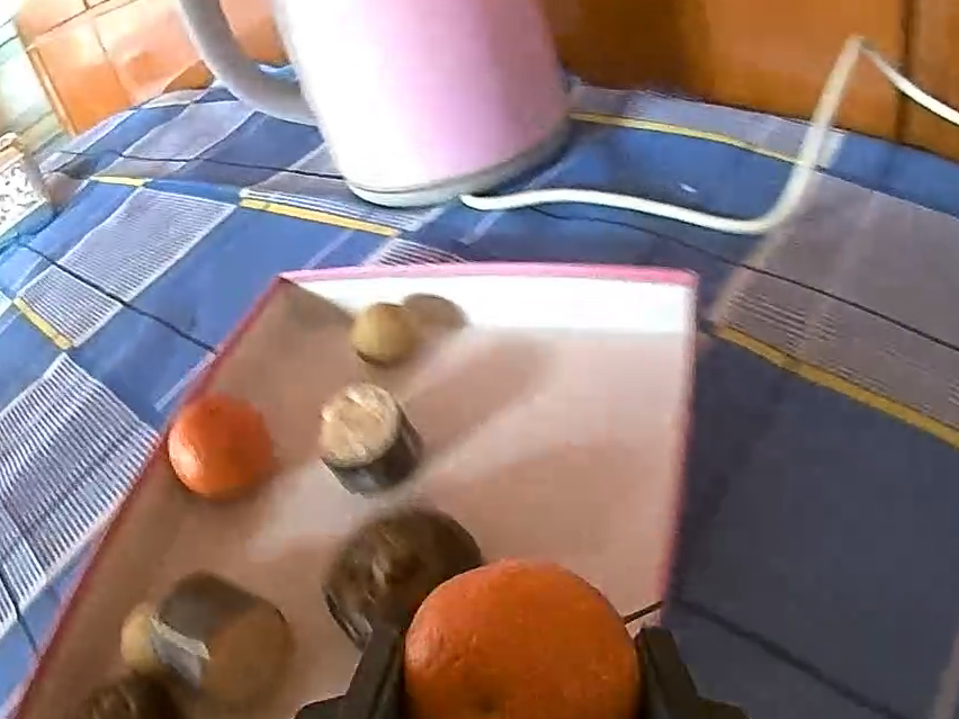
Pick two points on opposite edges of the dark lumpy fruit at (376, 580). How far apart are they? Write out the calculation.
Real span ≈ 4.5 cm
Opposite edges: (333, 617), (452, 519)
Span in the image = sqrt((452 - 333)^2 + (617 - 519)^2) = 154 px
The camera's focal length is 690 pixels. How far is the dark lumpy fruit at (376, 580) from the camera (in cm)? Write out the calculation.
Depth = focal length * real span / span in the image = 690 * 4.5 / 154 = 20.2 cm
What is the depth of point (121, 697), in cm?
17.8
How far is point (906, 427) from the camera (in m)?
0.226
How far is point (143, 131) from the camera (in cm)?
65.8
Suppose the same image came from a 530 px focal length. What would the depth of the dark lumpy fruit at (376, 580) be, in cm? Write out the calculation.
Depth = focal length * real span / span in the image = 530 * 4.5 / 154 = 15.5 cm
